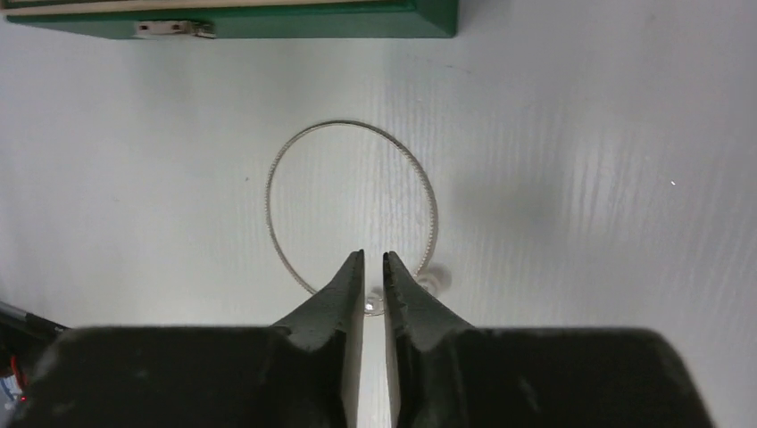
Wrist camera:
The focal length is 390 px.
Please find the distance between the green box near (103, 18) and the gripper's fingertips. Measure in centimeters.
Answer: About 16.5 centimeters.
